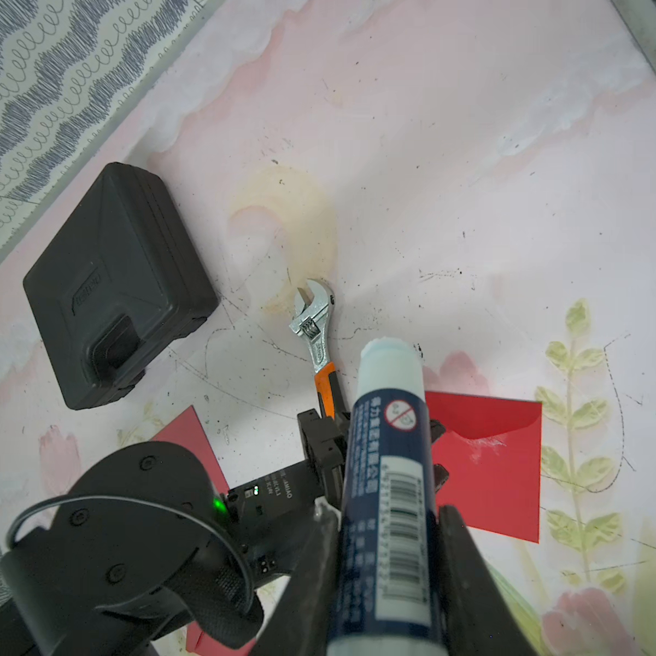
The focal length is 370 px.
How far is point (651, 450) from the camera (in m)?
0.272
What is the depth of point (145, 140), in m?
0.473
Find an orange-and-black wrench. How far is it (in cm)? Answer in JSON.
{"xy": [309, 324], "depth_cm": 37.1}
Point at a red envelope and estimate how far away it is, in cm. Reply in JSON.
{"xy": [487, 449], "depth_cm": 31.7}
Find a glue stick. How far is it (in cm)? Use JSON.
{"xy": [385, 618], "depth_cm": 6.4}
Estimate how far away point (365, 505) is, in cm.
8.4
